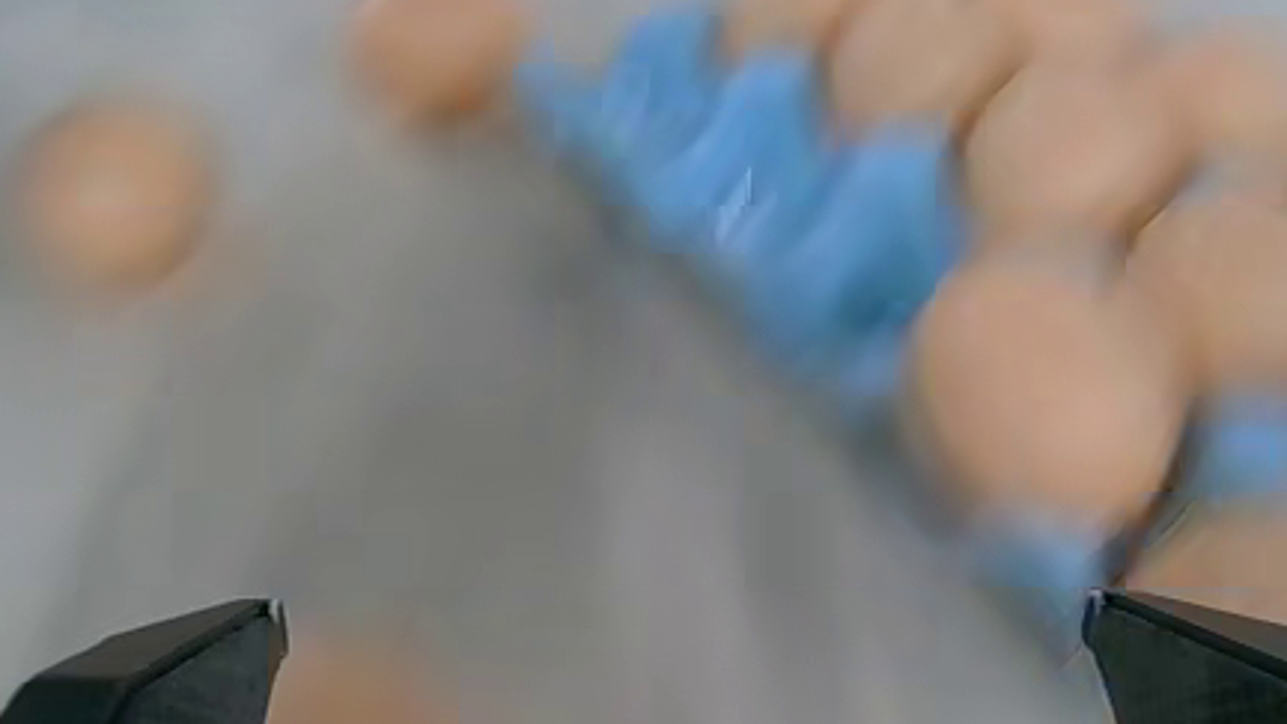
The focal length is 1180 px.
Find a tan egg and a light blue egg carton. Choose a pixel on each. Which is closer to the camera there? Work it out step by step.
Tan egg: at (1044, 403), depth ≈ 18.7 cm
Light blue egg carton: at (817, 233), depth ≈ 24.6 cm
Comparison: 18.7 < 24.6
Closer to the camera: tan egg
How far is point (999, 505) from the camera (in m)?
0.192
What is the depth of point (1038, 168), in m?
0.227
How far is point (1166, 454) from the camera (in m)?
0.194
